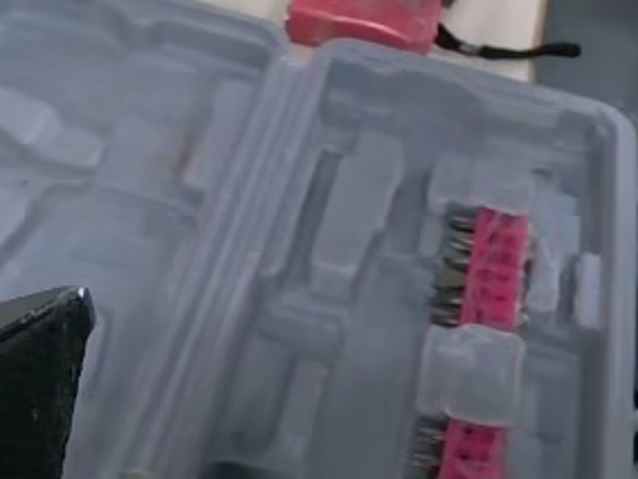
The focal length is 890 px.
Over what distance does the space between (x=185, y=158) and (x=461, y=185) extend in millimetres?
93

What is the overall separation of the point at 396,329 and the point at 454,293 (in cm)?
2.3

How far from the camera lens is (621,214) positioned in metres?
0.30

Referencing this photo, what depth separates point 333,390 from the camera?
251 mm

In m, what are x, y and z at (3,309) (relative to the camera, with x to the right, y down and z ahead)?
(-0.031, 0.007, 0.086)

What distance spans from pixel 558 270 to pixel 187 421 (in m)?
0.13

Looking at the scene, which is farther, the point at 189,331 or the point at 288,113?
the point at 288,113

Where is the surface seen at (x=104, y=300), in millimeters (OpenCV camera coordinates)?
(-63, 18, 259)

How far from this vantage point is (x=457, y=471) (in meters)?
0.23

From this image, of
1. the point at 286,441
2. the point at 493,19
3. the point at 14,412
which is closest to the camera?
the point at 14,412

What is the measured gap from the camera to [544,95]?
317 millimetres

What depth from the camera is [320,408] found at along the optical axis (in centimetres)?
24.7

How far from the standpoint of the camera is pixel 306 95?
309mm

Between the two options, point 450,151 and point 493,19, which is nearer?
point 450,151

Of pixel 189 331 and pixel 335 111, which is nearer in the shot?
pixel 189 331

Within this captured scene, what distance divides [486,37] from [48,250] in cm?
20.2

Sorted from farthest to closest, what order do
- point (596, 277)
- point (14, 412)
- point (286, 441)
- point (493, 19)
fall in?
1. point (493, 19)
2. point (596, 277)
3. point (286, 441)
4. point (14, 412)

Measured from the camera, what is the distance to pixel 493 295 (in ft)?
0.88

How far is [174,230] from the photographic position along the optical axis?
27.6 cm

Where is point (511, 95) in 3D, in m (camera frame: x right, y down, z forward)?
(0.069, -0.052, 0.316)

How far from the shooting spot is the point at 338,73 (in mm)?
320

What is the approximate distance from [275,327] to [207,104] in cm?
9.5
